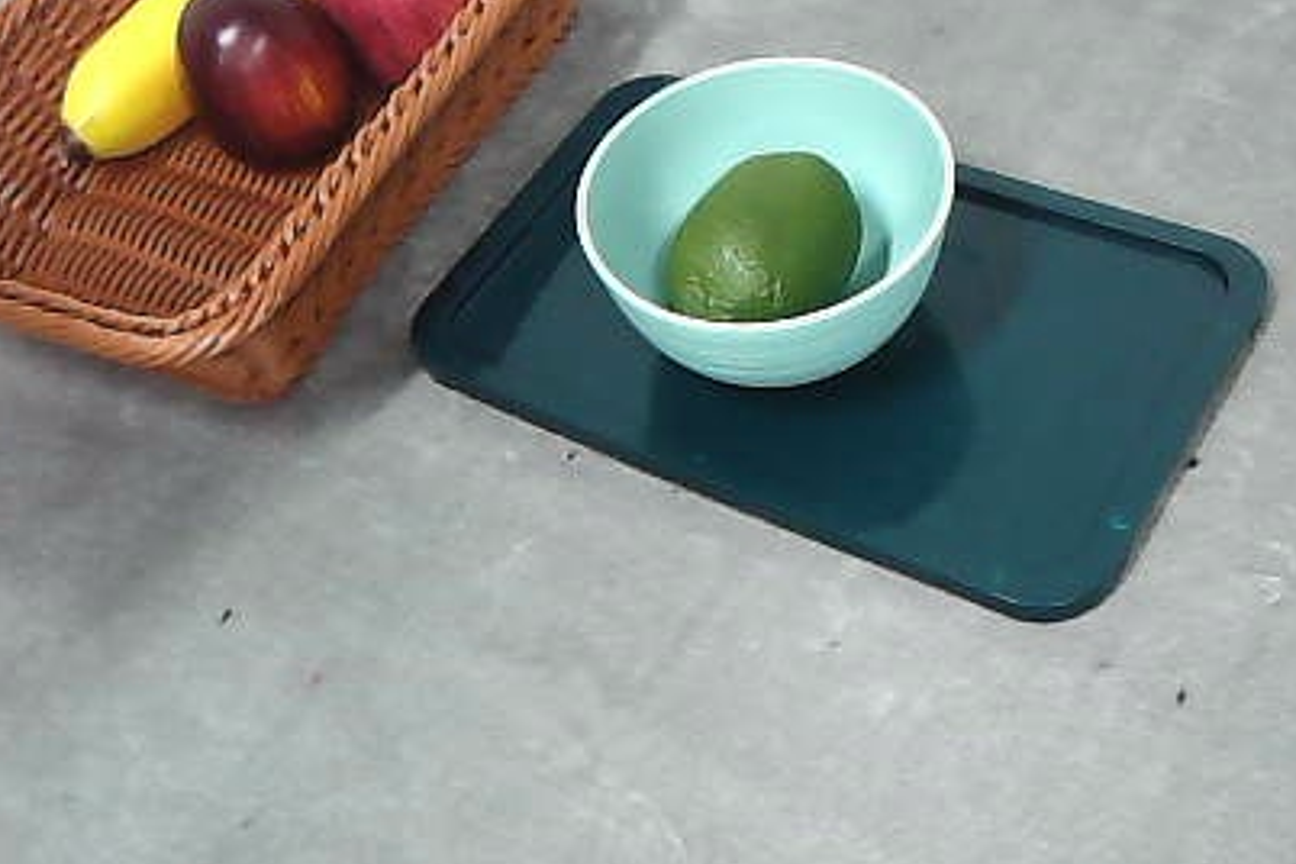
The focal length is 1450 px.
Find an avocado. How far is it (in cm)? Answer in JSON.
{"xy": [762, 236], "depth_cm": 45.9}
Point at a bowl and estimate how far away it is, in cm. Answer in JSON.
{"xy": [875, 133], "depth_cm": 48.4}
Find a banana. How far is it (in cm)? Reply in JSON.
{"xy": [162, 56], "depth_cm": 54.1}
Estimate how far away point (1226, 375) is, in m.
0.472
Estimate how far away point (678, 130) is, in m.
0.487
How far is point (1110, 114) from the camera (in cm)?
54.5
